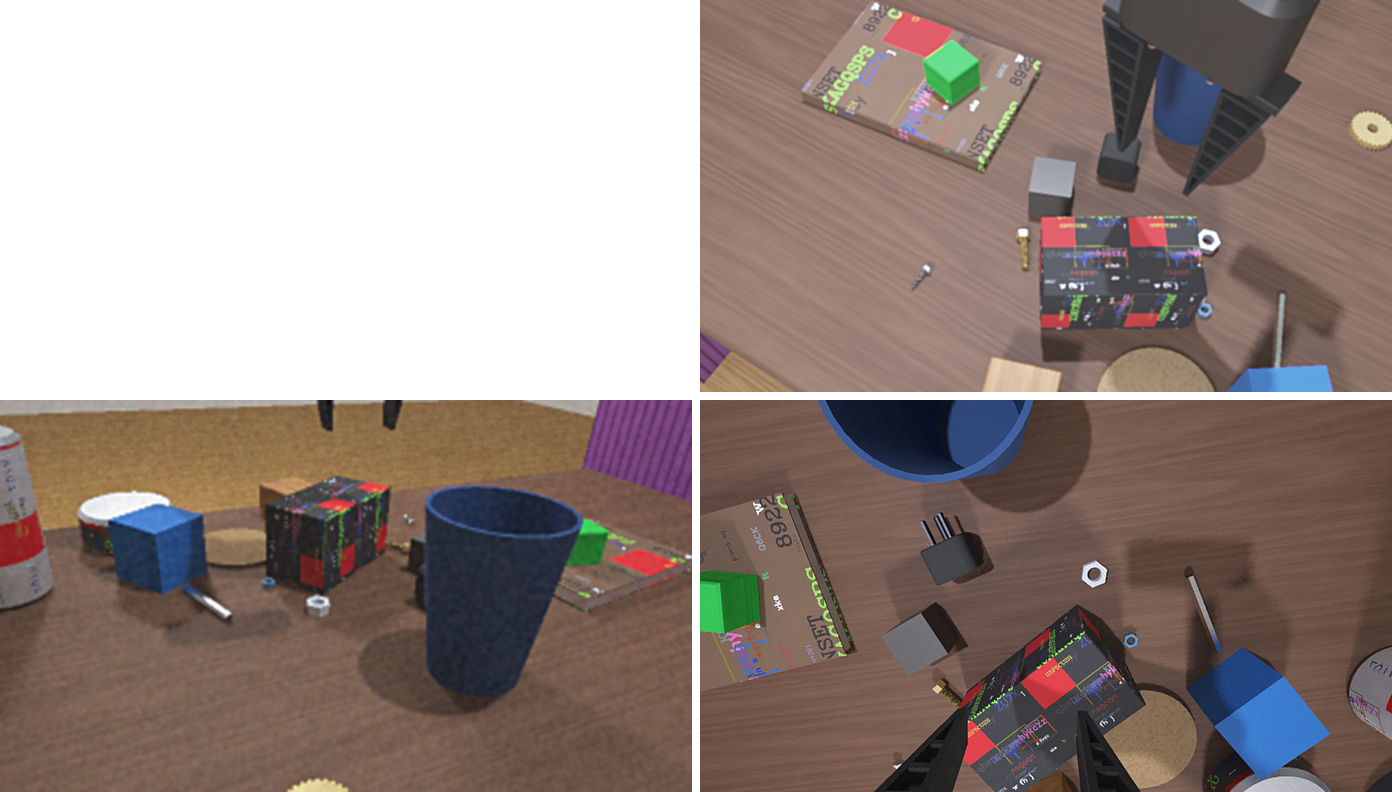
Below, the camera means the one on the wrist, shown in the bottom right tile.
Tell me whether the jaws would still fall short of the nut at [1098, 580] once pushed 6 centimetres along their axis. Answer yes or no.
Yes
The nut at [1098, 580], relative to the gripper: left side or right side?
Right
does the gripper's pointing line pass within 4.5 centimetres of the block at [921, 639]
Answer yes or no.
No
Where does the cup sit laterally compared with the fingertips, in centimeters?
6.4 centimetres left
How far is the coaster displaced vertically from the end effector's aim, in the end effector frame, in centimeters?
8.7 centimetres down
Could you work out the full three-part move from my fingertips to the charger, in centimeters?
5.1 centimetres left, 6.2 centimetres up, 9.5 centimetres forward
